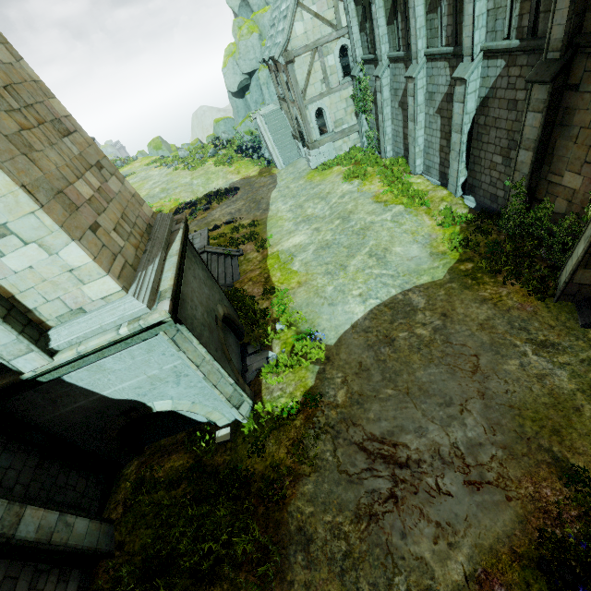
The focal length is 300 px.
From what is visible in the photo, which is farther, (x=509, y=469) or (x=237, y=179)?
(x=237, y=179)

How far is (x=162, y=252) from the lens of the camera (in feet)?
25.9

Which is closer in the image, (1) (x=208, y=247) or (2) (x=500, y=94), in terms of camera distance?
(2) (x=500, y=94)

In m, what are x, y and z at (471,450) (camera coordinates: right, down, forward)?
(4.19, 3.69, 7.04)

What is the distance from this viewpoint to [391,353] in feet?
31.5

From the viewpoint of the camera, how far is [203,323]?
8328 millimetres

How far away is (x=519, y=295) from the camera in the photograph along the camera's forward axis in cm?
961

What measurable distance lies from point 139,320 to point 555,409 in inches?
384

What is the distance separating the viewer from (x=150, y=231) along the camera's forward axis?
8.45 metres

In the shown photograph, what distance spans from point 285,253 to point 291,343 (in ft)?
19.3

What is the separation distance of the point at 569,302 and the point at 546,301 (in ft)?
1.82

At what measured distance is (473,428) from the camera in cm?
736

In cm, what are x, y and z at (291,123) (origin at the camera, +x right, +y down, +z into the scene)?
(-37, -1544, 2650)

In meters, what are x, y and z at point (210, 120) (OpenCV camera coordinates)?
(-23.07, -47.26, 79.81)

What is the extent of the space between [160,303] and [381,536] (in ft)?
22.8

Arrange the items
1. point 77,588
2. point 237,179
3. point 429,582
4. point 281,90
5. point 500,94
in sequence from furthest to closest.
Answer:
1. point 237,179
2. point 281,90
3. point 500,94
4. point 77,588
5. point 429,582

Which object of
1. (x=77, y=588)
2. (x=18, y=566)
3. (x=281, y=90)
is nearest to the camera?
(x=18, y=566)

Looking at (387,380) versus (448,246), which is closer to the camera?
(387,380)

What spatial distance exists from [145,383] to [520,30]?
15.4 meters

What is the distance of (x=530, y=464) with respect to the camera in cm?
651

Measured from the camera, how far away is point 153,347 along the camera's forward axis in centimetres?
683

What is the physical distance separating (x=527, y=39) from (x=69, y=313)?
14.9m

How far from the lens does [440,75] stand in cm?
1335
